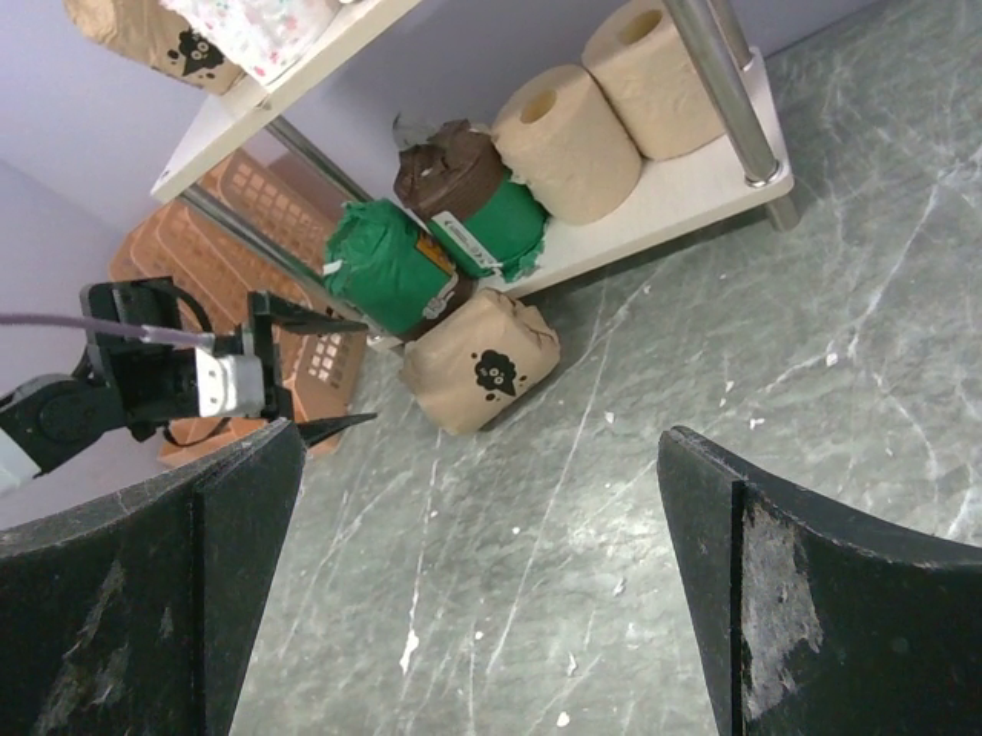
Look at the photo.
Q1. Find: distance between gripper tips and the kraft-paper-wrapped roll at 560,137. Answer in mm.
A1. 443 mm.

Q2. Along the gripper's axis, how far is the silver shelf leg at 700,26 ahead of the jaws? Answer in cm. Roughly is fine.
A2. 35 cm.

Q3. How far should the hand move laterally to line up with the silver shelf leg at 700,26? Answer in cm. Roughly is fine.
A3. Right by 13 cm.

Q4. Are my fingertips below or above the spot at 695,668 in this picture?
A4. Above.

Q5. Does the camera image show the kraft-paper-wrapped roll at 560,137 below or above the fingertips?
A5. Above.

